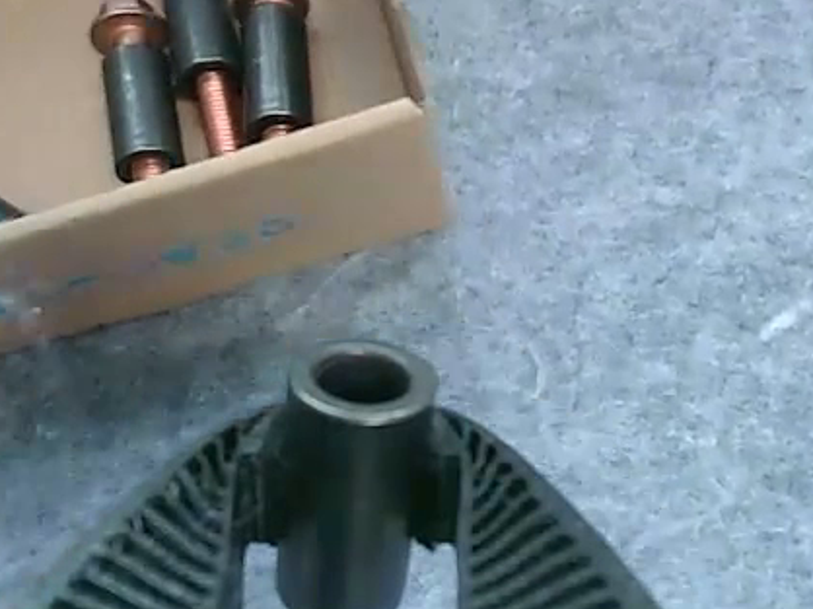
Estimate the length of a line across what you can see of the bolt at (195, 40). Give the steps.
True size ≈ 1.7 cm
Edges: (172, 45), (235, 32)
Size in pixels = √((235 - 172)² + (45 - 32)²) = 64 px
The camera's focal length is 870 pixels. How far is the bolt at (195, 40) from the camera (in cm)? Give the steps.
Depth = focal length · true size / size in pixels = 870 · 1.7 / 64 = 23.1 cm
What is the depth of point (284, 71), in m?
0.222
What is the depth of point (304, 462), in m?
0.109
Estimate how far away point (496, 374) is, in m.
0.201
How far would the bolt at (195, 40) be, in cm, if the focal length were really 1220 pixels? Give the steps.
Depth = focal length · true size / size in pixels = 1220 · 1.7 / 64 = 32.4 cm
